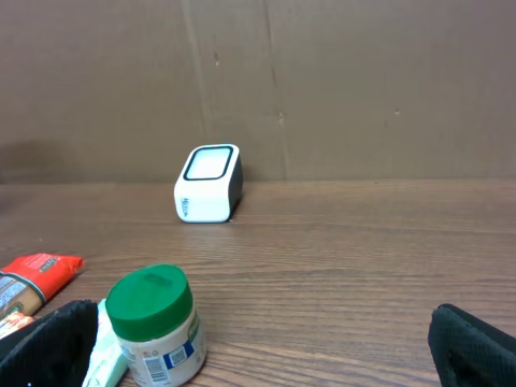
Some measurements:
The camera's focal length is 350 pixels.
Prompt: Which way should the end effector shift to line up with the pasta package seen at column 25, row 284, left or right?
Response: Left

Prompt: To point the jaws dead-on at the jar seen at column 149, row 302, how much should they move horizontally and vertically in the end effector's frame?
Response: Left by 89 millimeters; down by 117 millimeters

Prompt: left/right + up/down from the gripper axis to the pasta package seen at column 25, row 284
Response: Left by 277 millimeters; down by 190 millimeters

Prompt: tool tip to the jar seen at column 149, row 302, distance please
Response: 199 millimeters

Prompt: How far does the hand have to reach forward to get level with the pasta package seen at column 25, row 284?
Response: 243 millimeters

